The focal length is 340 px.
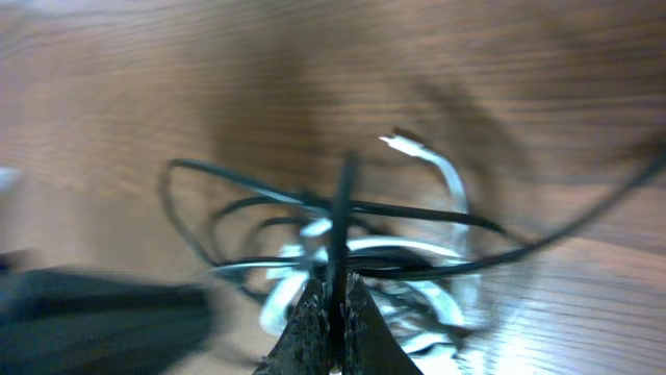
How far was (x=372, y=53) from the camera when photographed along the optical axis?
217 mm

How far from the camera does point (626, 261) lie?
15.5 centimetres

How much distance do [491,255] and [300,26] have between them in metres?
0.199

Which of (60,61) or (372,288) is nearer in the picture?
(372,288)

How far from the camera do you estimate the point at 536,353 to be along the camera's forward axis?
0.175 meters

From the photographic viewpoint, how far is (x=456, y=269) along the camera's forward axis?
194 mm

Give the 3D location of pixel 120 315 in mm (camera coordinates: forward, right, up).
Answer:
(143, -89, -55)

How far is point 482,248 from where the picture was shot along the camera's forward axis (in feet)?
0.613

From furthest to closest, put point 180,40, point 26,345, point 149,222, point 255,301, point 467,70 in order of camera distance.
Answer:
1. point 149,222
2. point 180,40
3. point 255,301
4. point 467,70
5. point 26,345

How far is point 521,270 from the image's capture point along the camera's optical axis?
17.7cm

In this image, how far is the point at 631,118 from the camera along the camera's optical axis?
15.3cm

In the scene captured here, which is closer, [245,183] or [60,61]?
[245,183]

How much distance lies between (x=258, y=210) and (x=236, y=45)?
5.41 inches

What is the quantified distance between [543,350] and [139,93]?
40.0cm

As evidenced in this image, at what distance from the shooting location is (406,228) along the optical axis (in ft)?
0.682

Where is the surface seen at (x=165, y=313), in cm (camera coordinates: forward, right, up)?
(15.2, -7.4, -5.7)

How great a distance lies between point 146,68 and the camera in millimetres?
343

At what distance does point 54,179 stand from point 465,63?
532mm

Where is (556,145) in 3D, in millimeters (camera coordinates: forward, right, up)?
(168, 114, 20)

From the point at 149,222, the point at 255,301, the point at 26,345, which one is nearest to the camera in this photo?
the point at 26,345

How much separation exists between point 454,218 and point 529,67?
8.8 centimetres

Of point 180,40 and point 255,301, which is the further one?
point 180,40

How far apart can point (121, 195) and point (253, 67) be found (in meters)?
0.226
